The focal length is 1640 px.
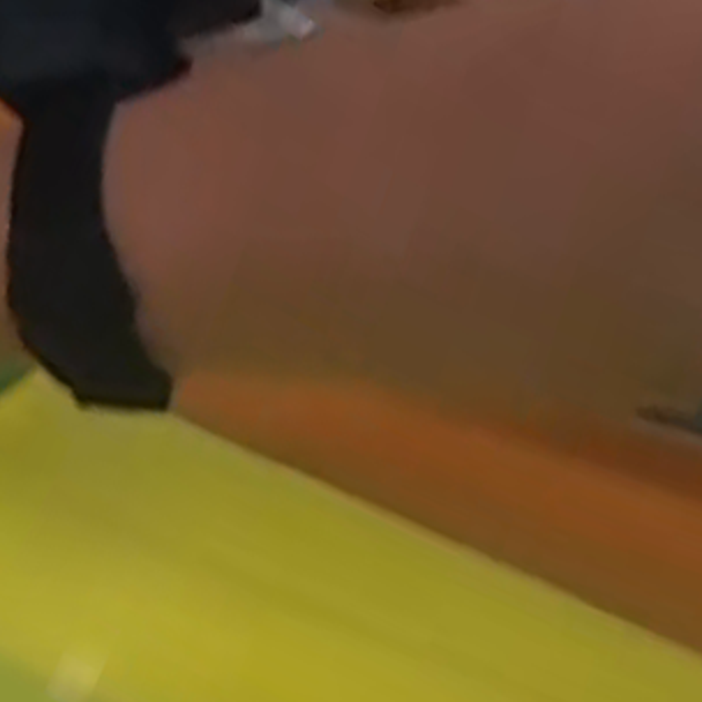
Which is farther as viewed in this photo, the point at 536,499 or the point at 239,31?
the point at 536,499

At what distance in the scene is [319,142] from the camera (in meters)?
0.368

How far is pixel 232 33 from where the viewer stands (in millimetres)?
365

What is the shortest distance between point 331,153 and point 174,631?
199 mm

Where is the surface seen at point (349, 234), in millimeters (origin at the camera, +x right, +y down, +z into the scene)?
(0, -27, 376)

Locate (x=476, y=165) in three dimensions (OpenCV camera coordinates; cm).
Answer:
(2.7, -4.0, 34.7)

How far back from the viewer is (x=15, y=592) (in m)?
0.521

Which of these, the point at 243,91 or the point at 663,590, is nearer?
the point at 243,91

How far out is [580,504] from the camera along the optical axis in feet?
1.665

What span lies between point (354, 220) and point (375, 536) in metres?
0.175

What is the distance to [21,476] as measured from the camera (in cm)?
53.7

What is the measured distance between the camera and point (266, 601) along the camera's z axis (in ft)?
1.680

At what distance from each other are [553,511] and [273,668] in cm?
9.7

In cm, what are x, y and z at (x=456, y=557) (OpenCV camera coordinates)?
(3.3, 6.5, 52.2)

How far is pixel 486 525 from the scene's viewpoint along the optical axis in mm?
523

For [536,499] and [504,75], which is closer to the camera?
[504,75]

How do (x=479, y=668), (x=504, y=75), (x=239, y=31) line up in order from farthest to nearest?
(x=479, y=668) > (x=239, y=31) > (x=504, y=75)

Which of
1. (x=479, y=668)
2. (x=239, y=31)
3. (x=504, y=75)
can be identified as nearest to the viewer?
(x=504, y=75)

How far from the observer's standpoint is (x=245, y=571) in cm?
51.9

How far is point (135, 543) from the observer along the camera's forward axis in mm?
528

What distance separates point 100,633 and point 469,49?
0.255 meters

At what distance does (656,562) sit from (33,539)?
7.72 inches

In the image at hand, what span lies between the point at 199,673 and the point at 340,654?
42mm
